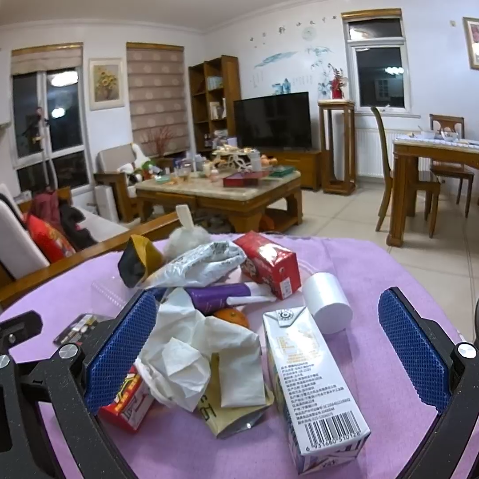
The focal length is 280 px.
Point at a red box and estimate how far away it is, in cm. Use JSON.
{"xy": [271, 264], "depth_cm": 27.7}
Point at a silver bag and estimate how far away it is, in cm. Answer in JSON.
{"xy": [200, 264], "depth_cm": 23.7}
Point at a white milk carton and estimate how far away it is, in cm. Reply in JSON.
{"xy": [311, 384], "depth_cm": 13.9}
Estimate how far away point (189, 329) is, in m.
0.188
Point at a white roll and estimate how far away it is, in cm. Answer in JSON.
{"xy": [327, 301], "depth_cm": 22.5}
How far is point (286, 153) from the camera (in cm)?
340.5
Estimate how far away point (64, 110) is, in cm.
261.1
